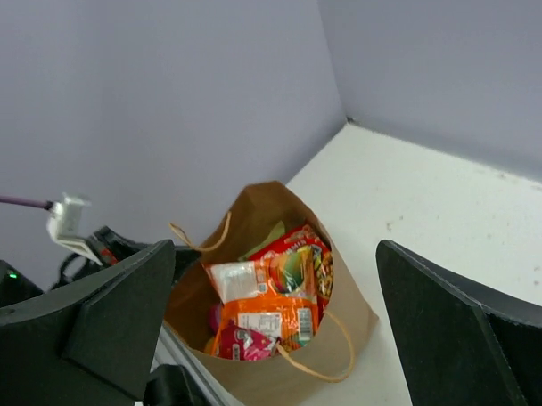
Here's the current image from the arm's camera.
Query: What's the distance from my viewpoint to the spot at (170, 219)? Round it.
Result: 78cm
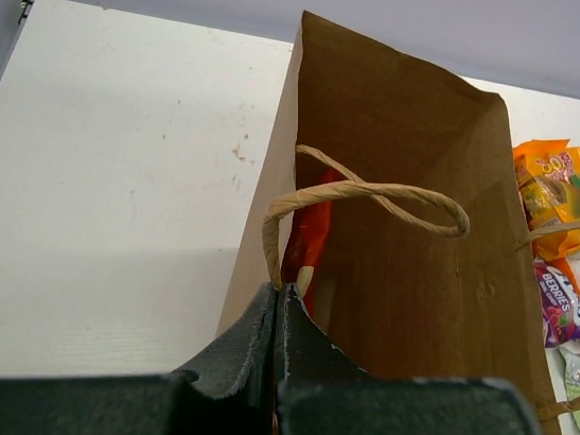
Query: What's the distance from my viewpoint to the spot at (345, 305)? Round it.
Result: 41cm
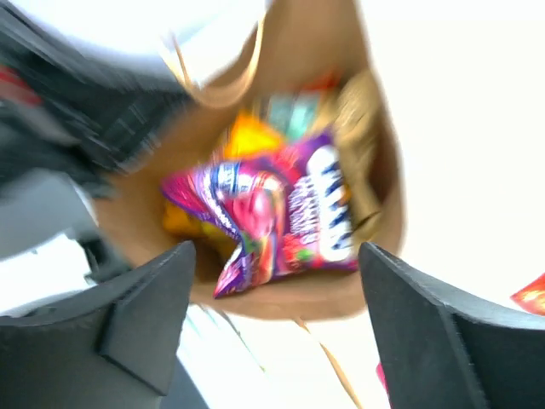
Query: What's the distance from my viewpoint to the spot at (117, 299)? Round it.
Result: 8cm
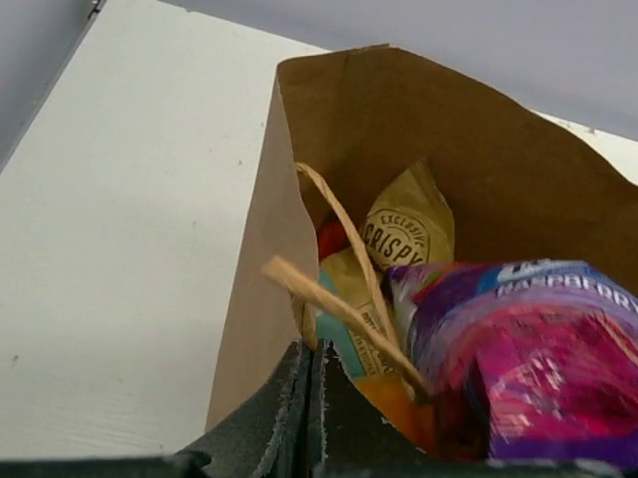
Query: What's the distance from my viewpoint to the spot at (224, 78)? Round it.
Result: 63cm
